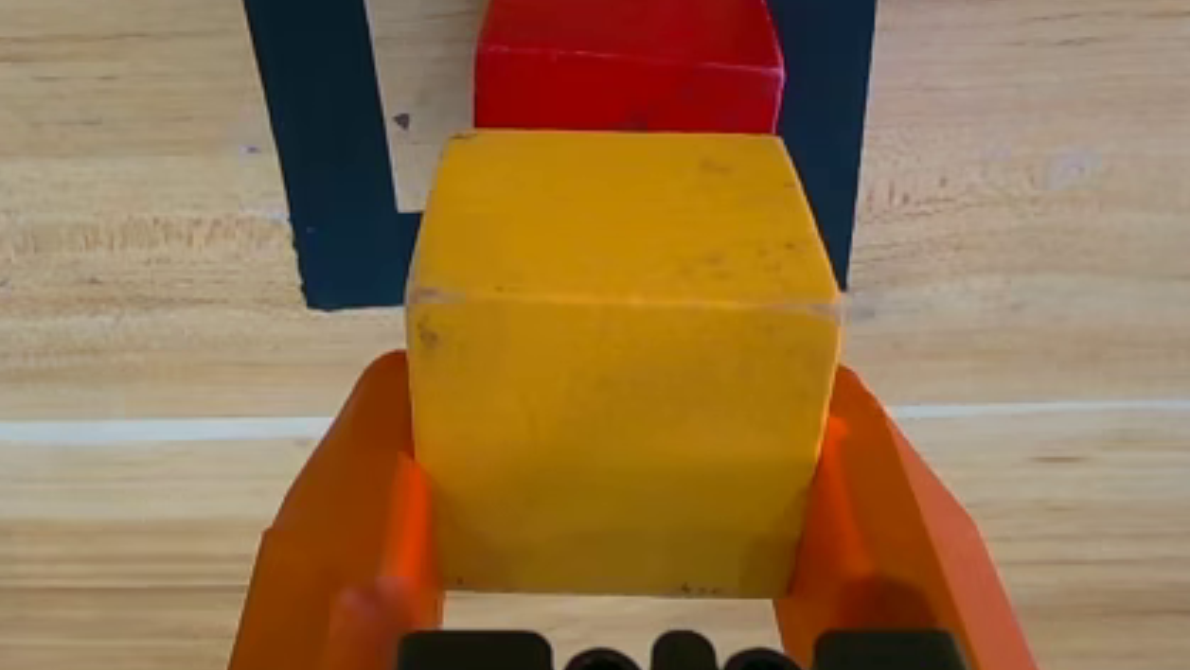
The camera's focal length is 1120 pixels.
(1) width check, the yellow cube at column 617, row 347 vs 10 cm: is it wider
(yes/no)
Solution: No
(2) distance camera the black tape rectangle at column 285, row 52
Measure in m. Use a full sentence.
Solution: The camera is separated from the black tape rectangle at column 285, row 52 by 0.186 m.
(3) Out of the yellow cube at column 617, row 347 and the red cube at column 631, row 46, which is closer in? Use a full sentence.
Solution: Between the yellow cube at column 617, row 347 and the red cube at column 631, row 46, the lens is nearest to the yellow cube.
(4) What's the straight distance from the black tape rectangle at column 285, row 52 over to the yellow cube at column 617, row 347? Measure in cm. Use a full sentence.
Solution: Going straight from the black tape rectangle at column 285, row 52 to the yellow cube at column 617, row 347 covers 10.3 cm.
